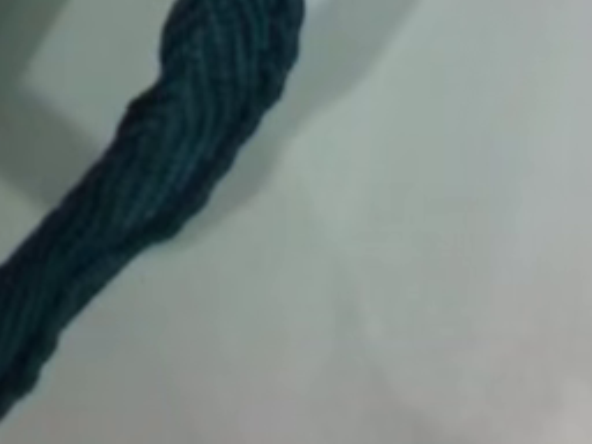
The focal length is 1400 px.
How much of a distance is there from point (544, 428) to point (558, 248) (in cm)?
2.7

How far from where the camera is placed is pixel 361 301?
0.22 metres

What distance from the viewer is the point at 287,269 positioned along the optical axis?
8.95 inches

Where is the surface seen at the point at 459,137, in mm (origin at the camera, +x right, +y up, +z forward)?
(25, 13, 222)

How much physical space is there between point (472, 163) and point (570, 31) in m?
0.03

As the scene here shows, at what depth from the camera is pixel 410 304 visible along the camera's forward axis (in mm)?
222

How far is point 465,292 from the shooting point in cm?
21.9

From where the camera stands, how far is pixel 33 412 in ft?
0.78

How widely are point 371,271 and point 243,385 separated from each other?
1.08 inches

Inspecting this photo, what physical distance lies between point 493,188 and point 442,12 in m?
0.03

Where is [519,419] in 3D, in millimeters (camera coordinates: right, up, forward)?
(33, -29, 216)

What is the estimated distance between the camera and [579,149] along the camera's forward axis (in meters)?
0.22

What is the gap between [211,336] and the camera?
22.9 cm

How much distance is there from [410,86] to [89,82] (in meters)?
0.06

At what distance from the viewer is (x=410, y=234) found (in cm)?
22.3

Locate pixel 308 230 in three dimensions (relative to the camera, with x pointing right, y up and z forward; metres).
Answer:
(0.002, -0.001, 0.227)

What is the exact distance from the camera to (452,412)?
218 millimetres

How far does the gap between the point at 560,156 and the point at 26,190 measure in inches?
3.54
